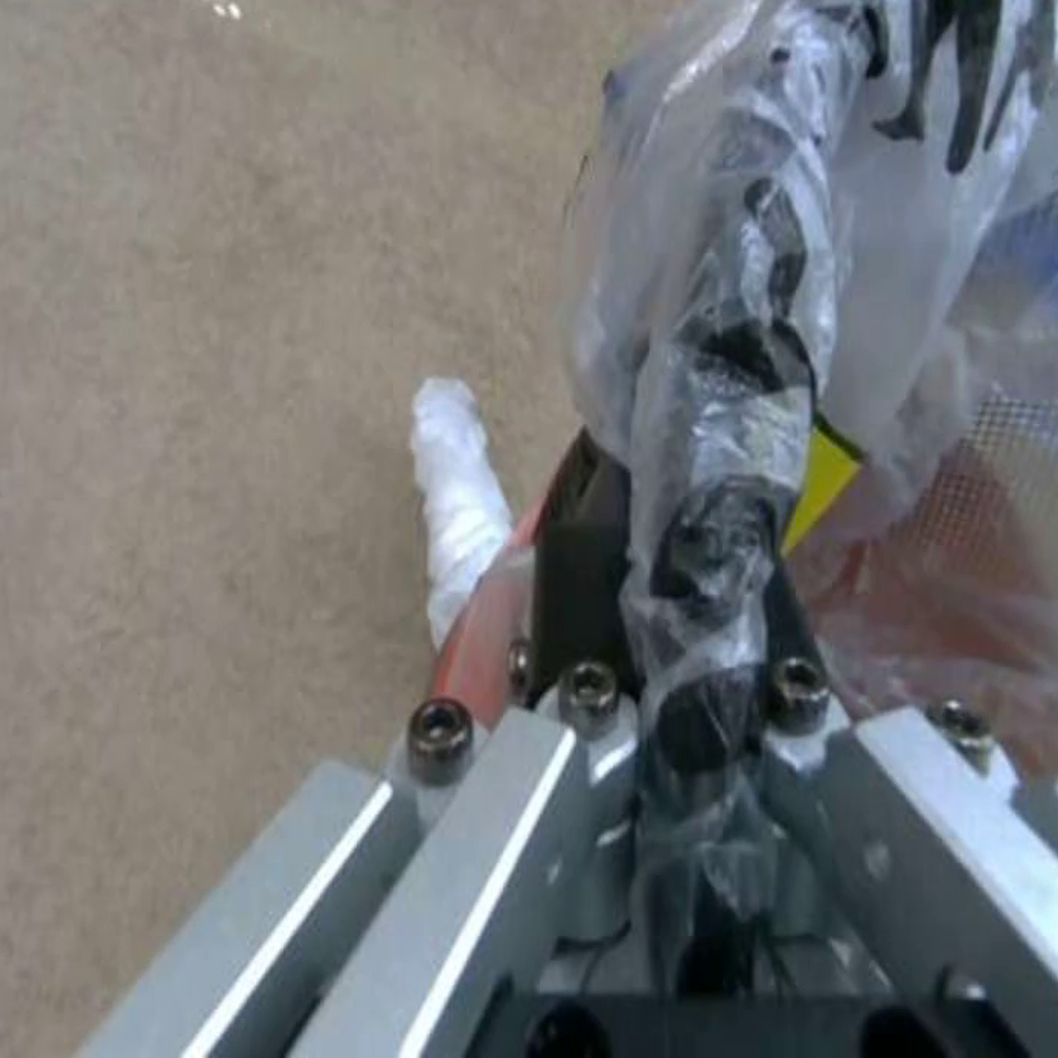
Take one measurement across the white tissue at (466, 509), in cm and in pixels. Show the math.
Real size ≈ 4.9 cm
Edges: (423, 514), (508, 506)
Apparent size = √((508 − 423)² + (514 − 506)²) = 85 px
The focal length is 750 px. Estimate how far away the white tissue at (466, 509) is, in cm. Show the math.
Distance = focal length × real size ÷ apparent size = 750 × 4.9 ÷ 85 = 43.2 cm
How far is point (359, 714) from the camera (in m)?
0.430
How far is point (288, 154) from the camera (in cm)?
53.1
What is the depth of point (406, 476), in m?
0.483
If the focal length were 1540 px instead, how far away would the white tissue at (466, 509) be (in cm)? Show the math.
Distance = focal length × real size ÷ apparent size = 1540 × 4.9 ÷ 85 = 88.8 cm
